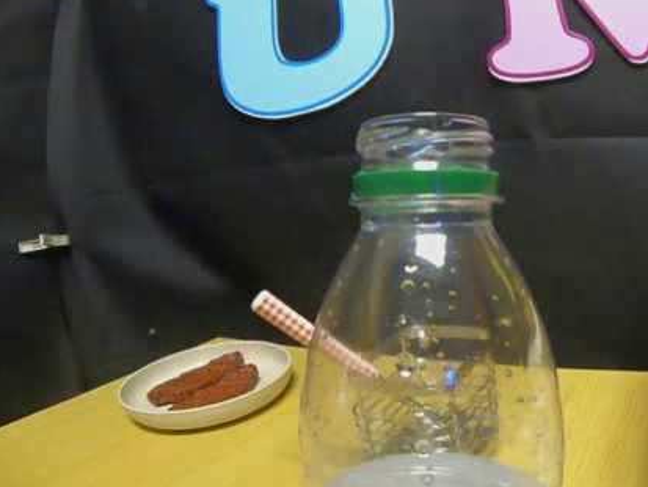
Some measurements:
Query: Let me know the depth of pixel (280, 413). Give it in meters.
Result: Roughly 0.467 meters
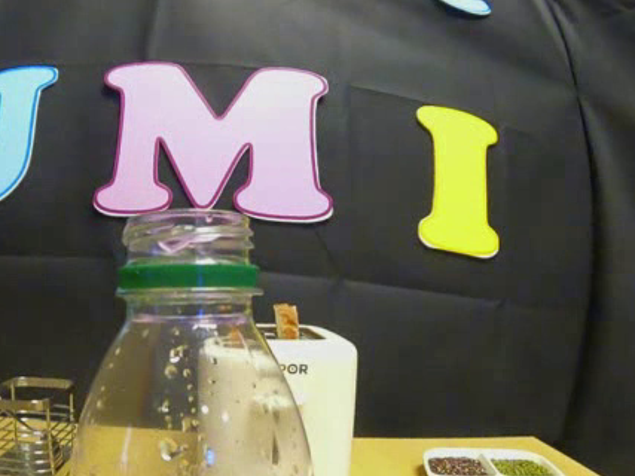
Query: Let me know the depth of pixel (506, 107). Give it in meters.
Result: Roughly 0.839 meters
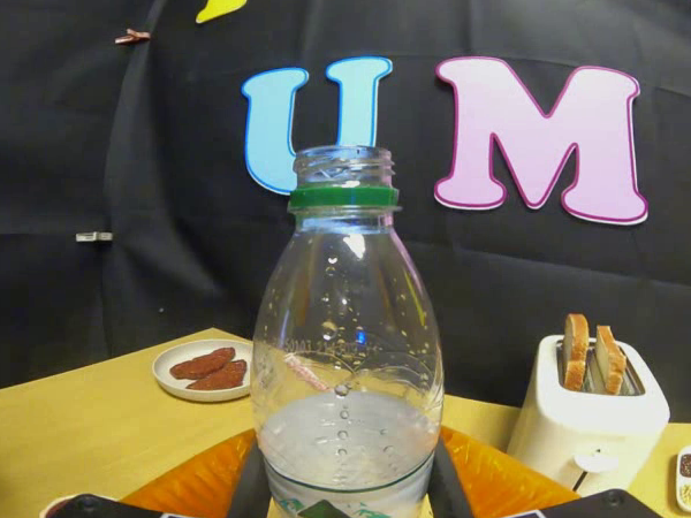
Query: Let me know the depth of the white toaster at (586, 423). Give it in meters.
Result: Roughly 0.197 meters
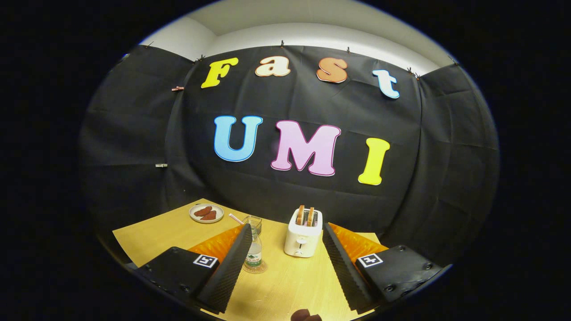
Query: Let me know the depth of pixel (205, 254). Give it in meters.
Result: Roughly 0.072 meters
